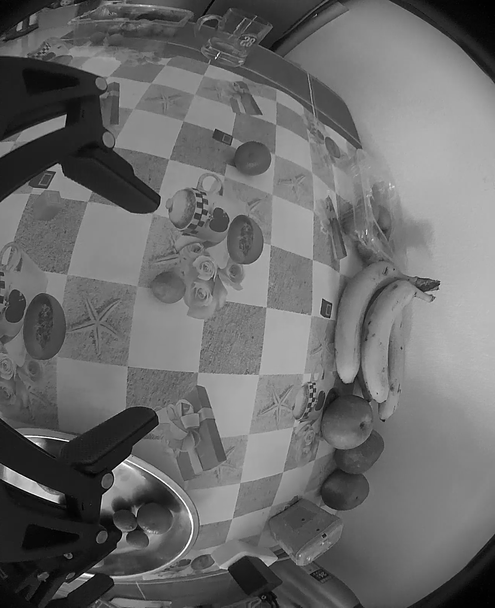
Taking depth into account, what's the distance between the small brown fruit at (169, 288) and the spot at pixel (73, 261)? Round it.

Approximately 9 cm.

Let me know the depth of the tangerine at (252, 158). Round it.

Approximately 21 cm.

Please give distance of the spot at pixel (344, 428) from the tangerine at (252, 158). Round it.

Approximately 32 cm.

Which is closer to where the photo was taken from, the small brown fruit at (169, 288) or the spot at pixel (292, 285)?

The small brown fruit at (169, 288).

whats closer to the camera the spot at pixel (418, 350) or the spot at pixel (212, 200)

The spot at pixel (212, 200).

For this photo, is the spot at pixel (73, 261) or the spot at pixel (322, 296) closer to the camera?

The spot at pixel (73, 261).

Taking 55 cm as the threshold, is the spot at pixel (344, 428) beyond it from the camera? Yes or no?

No.

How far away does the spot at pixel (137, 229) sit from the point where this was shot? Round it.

Approximately 18 cm.

